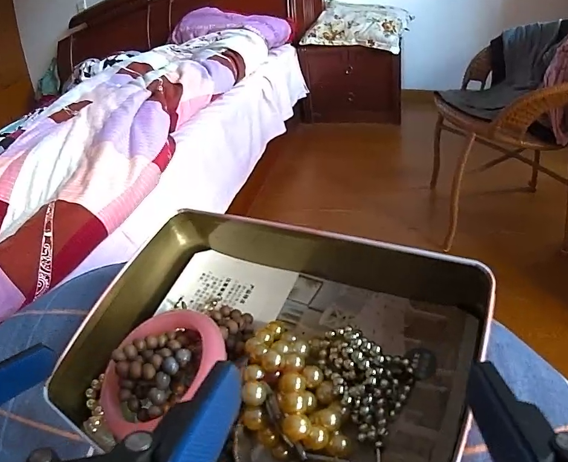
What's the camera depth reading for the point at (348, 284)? About 21.9 cm.
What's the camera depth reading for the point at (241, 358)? About 17.6 cm.
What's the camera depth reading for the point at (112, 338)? About 20.0 cm.
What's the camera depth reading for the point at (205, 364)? About 15.5 cm.
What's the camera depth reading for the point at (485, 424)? About 7.7 cm.
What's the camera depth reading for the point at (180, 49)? About 160.9 cm.
